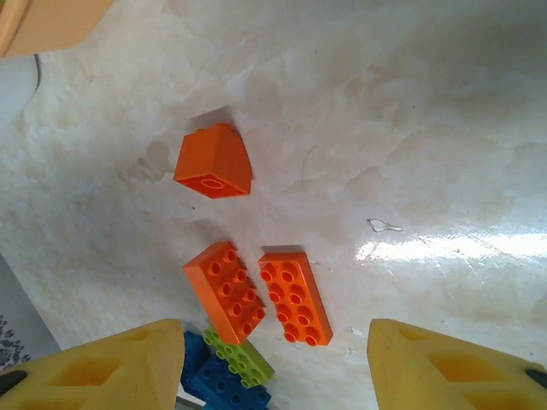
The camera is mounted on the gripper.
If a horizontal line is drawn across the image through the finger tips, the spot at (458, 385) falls below it.
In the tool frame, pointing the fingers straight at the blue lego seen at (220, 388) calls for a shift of 4.5 cm left and 18.9 cm down.
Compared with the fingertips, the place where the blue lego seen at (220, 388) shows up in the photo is lower.
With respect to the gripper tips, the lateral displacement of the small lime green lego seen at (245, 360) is 2.3 cm left.
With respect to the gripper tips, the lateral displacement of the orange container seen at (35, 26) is 11.8 cm left.
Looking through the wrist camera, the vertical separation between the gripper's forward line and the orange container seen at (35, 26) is 8.2 cm up.
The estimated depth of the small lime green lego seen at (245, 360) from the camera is 26.9 cm.
